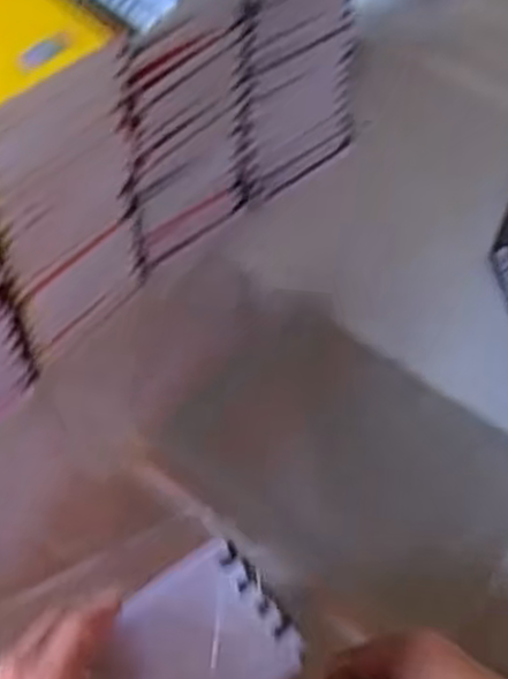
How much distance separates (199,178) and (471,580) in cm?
28.5

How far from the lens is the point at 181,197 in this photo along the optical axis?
0.57m

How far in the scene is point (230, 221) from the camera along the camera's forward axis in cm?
63.1

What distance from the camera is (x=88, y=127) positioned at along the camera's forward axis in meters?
0.44

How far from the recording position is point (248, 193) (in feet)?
2.06

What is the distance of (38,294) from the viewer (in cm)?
50.1

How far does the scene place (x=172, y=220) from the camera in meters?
0.58

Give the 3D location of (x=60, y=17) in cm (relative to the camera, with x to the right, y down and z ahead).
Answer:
(-8.8, -14.7, 41.0)

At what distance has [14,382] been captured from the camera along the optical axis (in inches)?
21.05

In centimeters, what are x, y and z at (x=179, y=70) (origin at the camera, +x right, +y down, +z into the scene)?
(-4.1, -14.4, 48.7)

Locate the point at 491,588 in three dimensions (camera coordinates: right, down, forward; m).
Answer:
(0.125, 0.132, 0.499)

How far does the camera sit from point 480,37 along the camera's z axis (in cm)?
71.8

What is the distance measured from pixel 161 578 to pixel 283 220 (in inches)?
14.37

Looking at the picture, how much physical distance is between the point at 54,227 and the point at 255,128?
171 mm

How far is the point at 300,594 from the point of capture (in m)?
0.50
